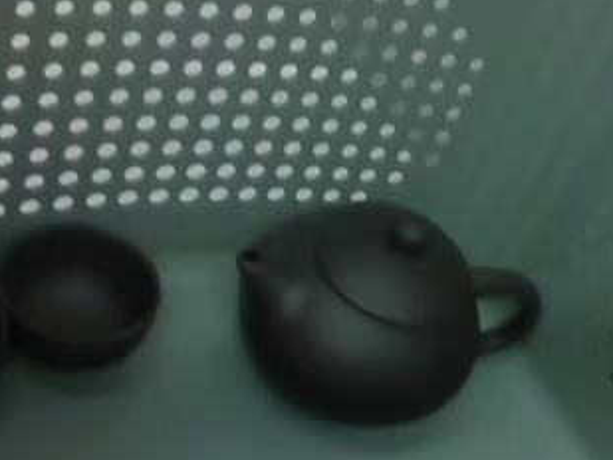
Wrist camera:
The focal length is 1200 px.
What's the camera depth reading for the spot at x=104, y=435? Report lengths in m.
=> About 0.352 m.
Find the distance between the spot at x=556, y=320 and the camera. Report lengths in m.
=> About 0.425 m.
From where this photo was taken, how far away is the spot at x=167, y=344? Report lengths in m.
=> About 0.381 m.
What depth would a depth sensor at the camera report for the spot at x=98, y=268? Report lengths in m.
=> About 0.374 m.
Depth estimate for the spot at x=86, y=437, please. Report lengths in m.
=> About 0.350 m.
